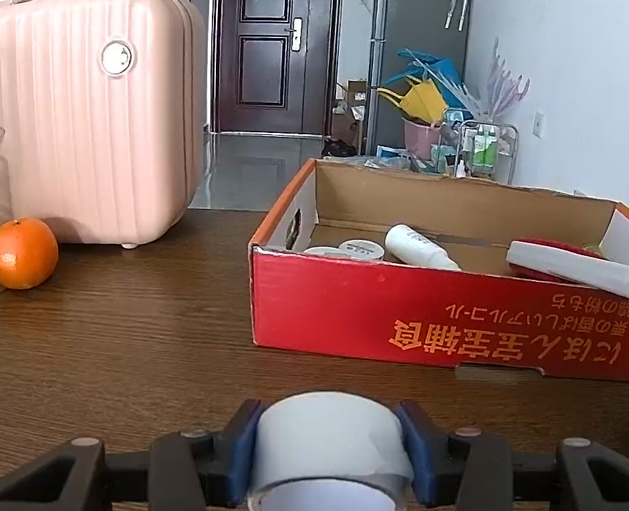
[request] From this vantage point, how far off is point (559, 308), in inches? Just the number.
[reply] 10.8
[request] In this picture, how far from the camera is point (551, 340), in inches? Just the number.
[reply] 11.3
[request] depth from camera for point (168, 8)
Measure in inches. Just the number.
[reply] 14.5
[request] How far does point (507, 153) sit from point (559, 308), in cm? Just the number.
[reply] 183.1
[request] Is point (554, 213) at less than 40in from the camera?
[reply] yes
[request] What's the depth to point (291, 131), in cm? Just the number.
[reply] 475.0
